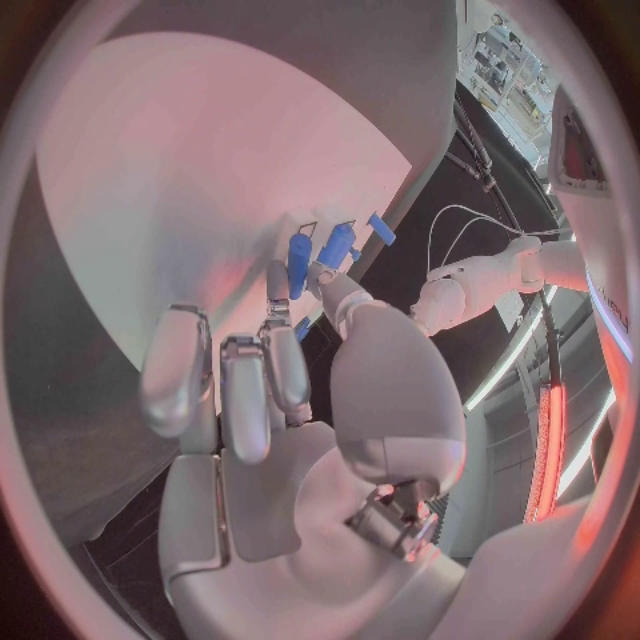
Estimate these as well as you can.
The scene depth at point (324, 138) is 8 cm.
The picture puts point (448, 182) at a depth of 50 cm.
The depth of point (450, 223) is 55 cm.
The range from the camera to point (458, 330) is 84 cm.
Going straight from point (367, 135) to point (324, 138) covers 5 cm.
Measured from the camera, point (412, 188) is 39 cm away.
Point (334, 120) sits 8 cm from the camera.
